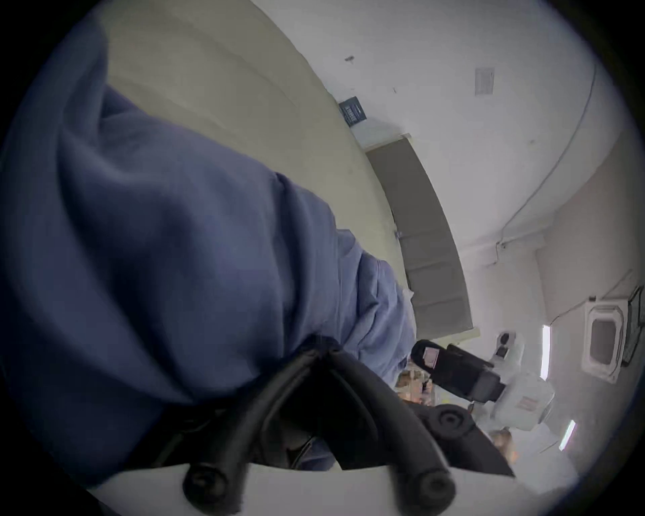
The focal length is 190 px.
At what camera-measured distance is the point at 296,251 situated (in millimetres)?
98

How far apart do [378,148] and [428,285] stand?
0.846 m

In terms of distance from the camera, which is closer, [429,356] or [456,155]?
[429,356]

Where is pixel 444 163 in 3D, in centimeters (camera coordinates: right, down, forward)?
(105.0, -82.4, 129.4)

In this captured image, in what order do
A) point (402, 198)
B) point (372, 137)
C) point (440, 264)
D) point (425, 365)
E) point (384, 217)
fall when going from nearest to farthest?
point (425, 365)
point (384, 217)
point (440, 264)
point (402, 198)
point (372, 137)

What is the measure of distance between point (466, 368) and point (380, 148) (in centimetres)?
120.3

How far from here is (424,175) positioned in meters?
0.878

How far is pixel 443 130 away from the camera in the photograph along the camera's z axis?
96.5cm

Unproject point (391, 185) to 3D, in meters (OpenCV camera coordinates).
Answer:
(0.369, -0.392, 0.935)

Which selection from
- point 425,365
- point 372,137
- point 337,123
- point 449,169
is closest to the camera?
point 425,365

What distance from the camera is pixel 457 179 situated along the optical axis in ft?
4.904

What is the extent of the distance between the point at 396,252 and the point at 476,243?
535.0 cm

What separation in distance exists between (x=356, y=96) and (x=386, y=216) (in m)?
0.702

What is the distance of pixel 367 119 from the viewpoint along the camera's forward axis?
36.01 inches

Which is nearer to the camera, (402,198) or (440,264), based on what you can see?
(440,264)

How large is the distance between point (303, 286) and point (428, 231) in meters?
0.890

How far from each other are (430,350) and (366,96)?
1143 millimetres

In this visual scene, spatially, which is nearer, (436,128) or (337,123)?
(337,123)

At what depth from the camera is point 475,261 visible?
169.46 inches

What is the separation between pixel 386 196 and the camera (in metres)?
0.930

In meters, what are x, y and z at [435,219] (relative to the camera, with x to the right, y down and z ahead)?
(0.545, -0.190, 0.812)

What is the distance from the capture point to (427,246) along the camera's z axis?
0.798 meters

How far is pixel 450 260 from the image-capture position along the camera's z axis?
2.448ft
